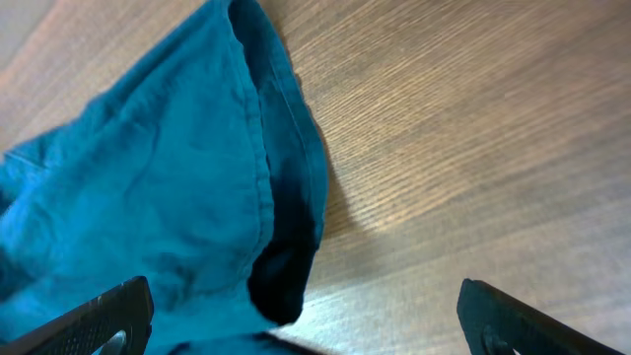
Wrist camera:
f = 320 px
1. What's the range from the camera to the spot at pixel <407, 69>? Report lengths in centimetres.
about 20.4 centimetres
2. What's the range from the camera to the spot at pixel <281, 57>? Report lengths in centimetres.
about 23.7 centimetres
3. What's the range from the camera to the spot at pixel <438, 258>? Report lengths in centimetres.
about 19.5 centimetres
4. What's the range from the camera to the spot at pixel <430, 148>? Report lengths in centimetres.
about 19.8 centimetres
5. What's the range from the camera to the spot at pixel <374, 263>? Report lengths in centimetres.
about 21.1 centimetres
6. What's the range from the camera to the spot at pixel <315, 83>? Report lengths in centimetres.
about 23.0 centimetres
